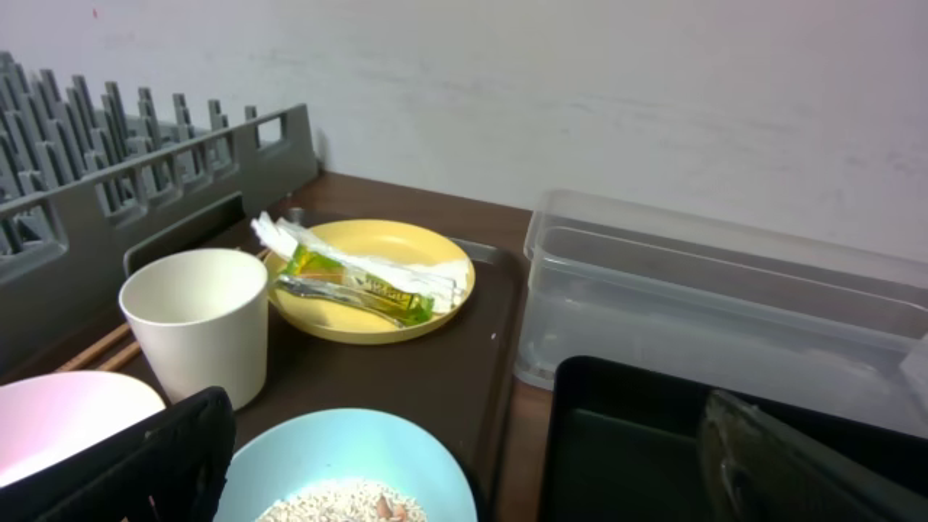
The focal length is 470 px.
<question>From the hand camera, give the blue bowl at 348,450's vertical offset from the gripper centerline. [cm] No need to be exact.</question>
<answer>down: 13 cm</answer>
<question>Estimate how far the blue bowl at 348,450 sits to the left or right of the gripper tips. [cm] No need to be exact.</question>
<answer>left: 6 cm</answer>
<question>Depth reading at the blue bowl at 348,450? [cm] No need to be exact.</question>
<answer>about 25 cm</answer>
